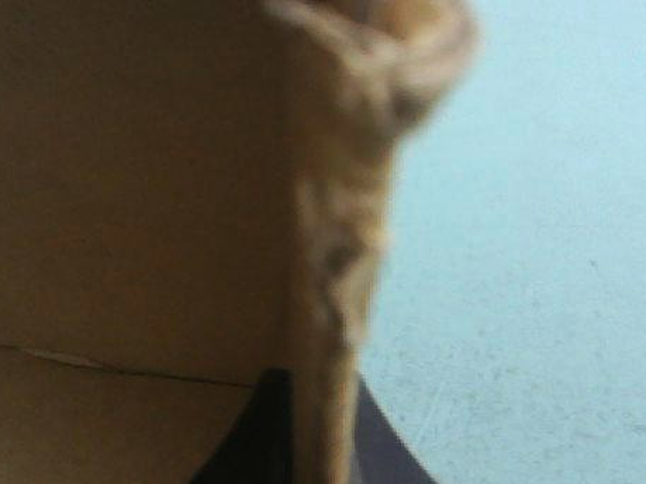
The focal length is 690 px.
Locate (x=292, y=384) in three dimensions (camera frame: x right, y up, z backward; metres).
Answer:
(-0.005, -0.023, -0.112)

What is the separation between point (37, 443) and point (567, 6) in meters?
0.352

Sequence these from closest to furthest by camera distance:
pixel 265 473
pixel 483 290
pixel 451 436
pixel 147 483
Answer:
pixel 265 473, pixel 147 483, pixel 451 436, pixel 483 290

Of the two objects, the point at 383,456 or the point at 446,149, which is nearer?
the point at 383,456

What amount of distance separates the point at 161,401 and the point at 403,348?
3.51 inches

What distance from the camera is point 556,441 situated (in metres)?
0.241

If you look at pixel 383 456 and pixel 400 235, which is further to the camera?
pixel 400 235

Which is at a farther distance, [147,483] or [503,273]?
[503,273]

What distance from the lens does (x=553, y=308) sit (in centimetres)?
27.3

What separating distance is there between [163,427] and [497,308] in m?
0.133

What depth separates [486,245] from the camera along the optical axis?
28.9 centimetres

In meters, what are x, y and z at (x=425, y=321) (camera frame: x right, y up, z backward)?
(0.039, -0.030, -0.263)

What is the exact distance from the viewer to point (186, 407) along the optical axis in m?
0.218

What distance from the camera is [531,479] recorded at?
232mm

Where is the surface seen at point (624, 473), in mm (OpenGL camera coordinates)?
(100, -77, -237)

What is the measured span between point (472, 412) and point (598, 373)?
5.2 centimetres

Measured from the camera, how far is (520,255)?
0.287 m

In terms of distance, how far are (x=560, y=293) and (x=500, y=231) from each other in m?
0.035

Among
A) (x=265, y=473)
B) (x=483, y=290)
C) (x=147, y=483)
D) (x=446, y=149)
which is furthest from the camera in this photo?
(x=446, y=149)

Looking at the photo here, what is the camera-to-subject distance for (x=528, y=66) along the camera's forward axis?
0.363 metres

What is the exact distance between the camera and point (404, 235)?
0.287 m

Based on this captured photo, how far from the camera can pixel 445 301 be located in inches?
10.62

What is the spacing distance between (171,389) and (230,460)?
13.9 centimetres
